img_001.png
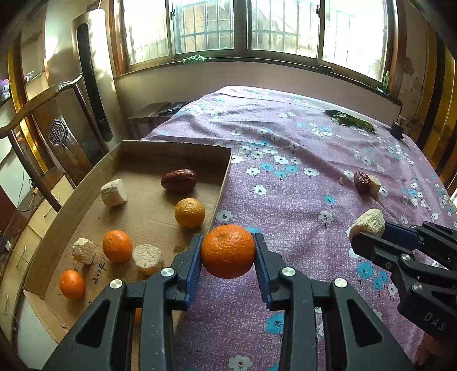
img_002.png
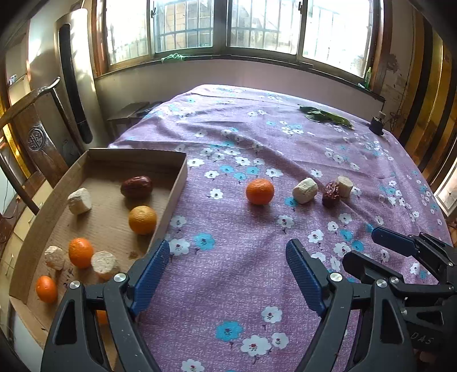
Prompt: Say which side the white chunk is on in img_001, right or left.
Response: left

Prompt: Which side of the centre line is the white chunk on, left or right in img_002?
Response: right

